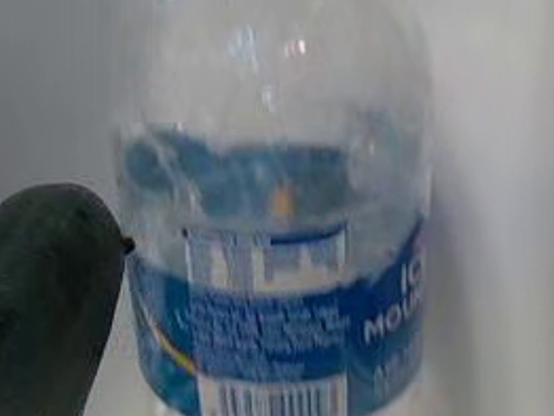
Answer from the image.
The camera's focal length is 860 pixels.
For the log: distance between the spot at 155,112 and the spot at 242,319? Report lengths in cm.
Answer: Between the spot at 155,112 and the spot at 242,319, the distance is 4 centimetres.
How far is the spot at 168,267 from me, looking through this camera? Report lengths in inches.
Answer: The distance from the camera to the spot at 168,267 is 6 inches.
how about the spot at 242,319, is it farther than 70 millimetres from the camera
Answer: Yes.
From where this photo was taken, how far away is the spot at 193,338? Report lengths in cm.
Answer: The spot at 193,338 lies at roughly 16 centimetres from the camera.
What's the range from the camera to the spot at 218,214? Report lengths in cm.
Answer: The distance from the camera to the spot at 218,214 is 14 centimetres.
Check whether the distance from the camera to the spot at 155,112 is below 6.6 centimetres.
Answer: No.
